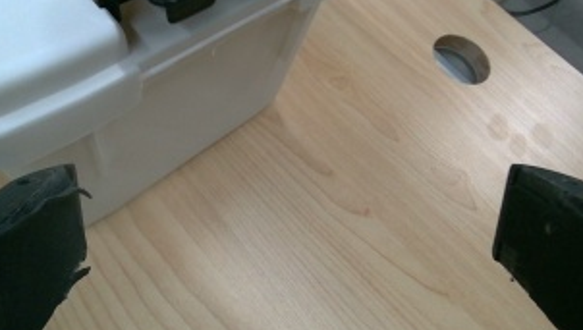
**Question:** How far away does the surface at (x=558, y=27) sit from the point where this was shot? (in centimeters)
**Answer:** 136.9 cm.

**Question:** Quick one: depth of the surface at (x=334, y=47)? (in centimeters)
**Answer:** The depth is 31.5 cm.

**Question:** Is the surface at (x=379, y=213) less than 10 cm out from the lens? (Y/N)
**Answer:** N

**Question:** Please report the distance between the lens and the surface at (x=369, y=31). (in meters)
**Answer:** Estimated at 0.331 m.

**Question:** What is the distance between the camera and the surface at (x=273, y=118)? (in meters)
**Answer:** I'd say 0.275 m.

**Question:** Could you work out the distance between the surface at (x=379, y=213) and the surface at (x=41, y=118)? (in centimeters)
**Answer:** About 20.8 cm, straight-line.

